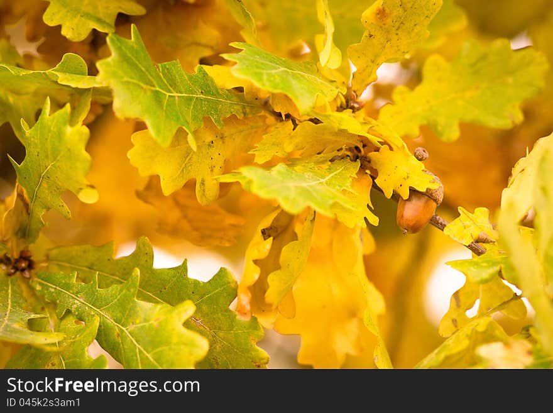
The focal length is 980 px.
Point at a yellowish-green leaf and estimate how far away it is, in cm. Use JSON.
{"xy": [174, 292], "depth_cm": 41.4}
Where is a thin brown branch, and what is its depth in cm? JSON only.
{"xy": [439, 224], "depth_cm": 42.0}
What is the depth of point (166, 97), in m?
0.374
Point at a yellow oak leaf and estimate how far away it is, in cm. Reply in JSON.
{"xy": [198, 159], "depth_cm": 40.8}
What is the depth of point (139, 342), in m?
0.369
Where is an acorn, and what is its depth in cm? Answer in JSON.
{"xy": [418, 207], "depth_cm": 40.7}
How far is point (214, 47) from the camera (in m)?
0.478
